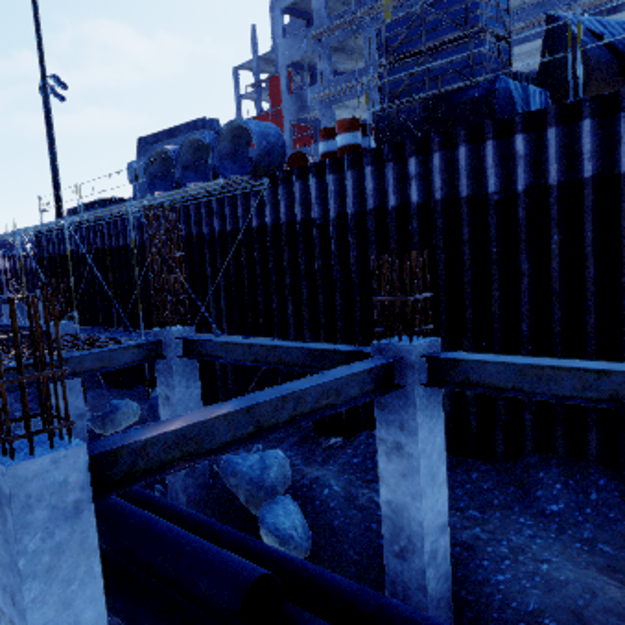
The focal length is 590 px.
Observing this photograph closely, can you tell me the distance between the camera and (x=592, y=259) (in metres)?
10.4

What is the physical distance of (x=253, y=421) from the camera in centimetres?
578

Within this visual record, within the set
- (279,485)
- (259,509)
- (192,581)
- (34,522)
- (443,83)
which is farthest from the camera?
(443,83)

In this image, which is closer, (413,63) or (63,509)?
(63,509)

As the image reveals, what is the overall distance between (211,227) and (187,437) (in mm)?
11866

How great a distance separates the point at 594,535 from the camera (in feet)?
31.7

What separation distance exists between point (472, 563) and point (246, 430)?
17.4 ft

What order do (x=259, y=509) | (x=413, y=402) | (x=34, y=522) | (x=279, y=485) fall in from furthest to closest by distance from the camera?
(x=279, y=485)
(x=259, y=509)
(x=413, y=402)
(x=34, y=522)

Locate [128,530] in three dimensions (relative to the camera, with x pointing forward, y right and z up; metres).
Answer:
(7.52, -2.51, -2.93)

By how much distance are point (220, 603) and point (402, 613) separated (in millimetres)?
2037

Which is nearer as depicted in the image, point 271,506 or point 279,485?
point 271,506

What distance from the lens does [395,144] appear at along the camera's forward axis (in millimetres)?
12400

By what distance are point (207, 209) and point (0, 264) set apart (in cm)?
3649

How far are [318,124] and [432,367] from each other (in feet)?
142

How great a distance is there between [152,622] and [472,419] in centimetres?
740

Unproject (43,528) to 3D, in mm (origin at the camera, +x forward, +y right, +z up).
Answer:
(3833, -1902, -1523)

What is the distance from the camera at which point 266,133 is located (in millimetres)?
15828

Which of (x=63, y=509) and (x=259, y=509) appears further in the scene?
(x=259, y=509)

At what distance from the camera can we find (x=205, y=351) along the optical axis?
10.4m

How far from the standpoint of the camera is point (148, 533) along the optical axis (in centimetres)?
731

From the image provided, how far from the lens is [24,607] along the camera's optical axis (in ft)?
12.2

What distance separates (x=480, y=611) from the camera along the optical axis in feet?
27.7

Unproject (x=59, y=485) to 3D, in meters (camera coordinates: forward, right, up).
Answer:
(3.93, -1.82, -1.25)
